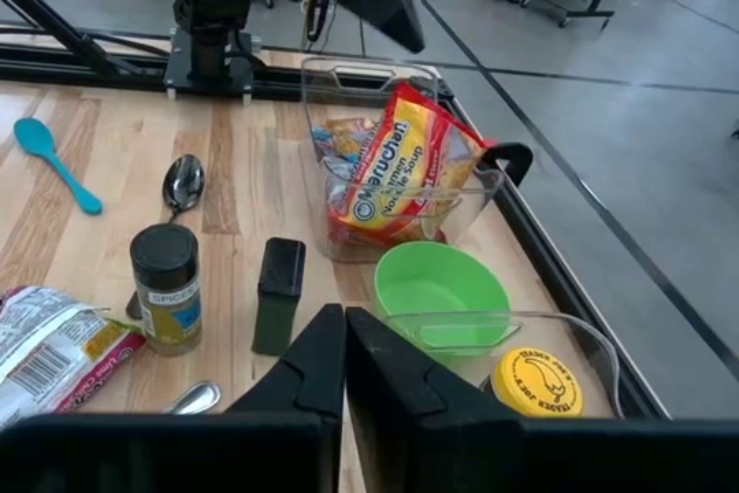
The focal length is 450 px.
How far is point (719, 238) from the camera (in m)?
2.129
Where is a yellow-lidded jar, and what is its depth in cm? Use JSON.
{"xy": [530, 382], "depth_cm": 24.9}
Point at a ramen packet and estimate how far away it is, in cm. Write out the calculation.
Position in the image: (423, 151)
Opposite edges: (376, 242), (449, 114)
Apparent size = √((449 − 376)² + (242 − 114)²) = 147 px
Physical size ≈ 13.6 cm
Depth = focal length × physical size / apparent size = 450 × 13.6 / 147 = 41.6 cm
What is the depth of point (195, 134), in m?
0.576
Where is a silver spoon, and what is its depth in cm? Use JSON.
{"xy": [184, 178], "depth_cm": 47.4}
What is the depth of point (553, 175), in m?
2.326
